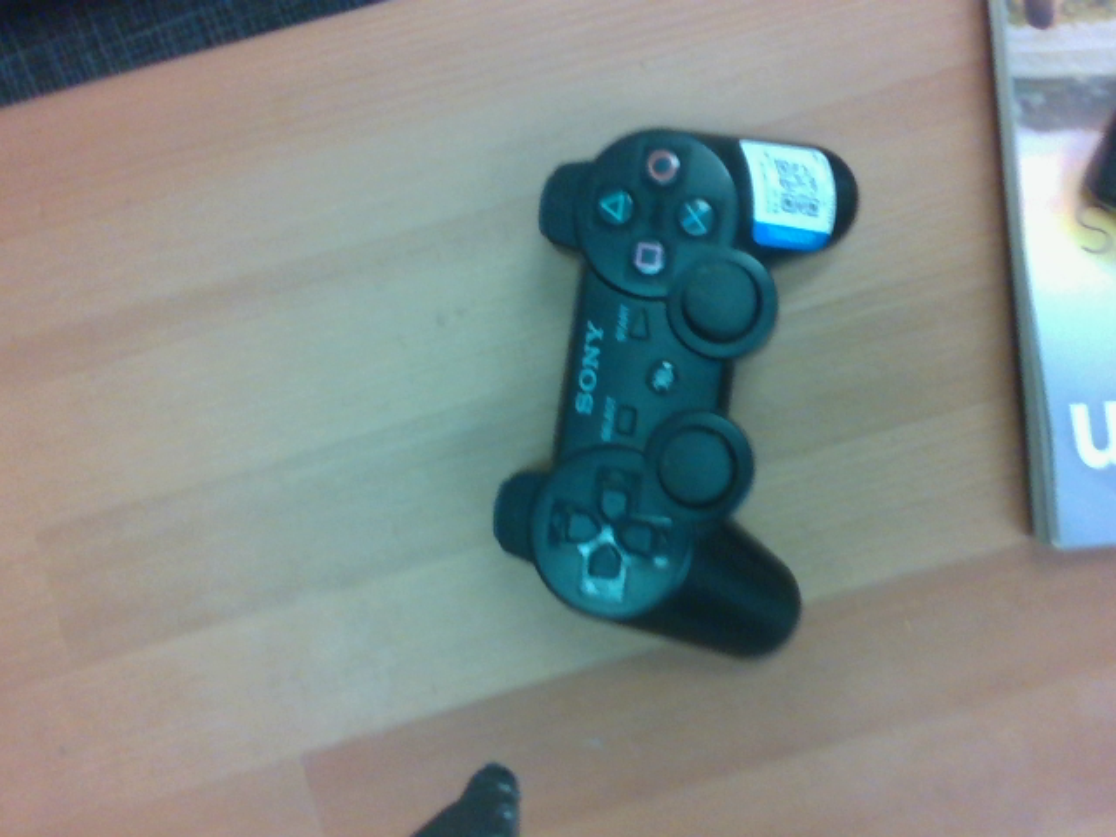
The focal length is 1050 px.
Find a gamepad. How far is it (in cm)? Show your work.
Pixel: (670, 464)
Endpoints: (638, 626), (706, 136)
Apparent size = sqrt((706 - 638)**2 + (626 - 136)**2) = 495 px
Physical size ~ 13.6 cm
Distance from the camera = focal length * physical size / apparent size = 1050 * 13.6 / 495 = 28.8 cm
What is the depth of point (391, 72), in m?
0.332
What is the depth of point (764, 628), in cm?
30.6
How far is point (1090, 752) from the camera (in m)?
0.330
